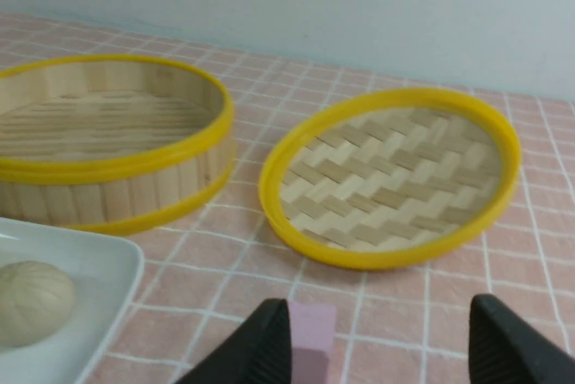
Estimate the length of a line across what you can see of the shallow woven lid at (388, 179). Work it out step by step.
Actual span ≈ 19.1 cm
Opposite edges: (281, 199), (500, 160)
Apparent span = sqrt((500 - 281)^2 + (199 - 160)^2) = 222 px
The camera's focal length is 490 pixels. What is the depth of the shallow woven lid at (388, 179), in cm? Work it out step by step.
Distance = focal length * actual span / apparent span = 490 * 19.1 / 222 = 42.2 cm
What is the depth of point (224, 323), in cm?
32.4
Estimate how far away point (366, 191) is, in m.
0.442
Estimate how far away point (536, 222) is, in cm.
45.7
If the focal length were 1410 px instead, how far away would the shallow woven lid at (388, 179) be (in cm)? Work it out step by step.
Distance = focal length * actual span / apparent span = 1410 * 19.1 / 222 = 121.3 cm
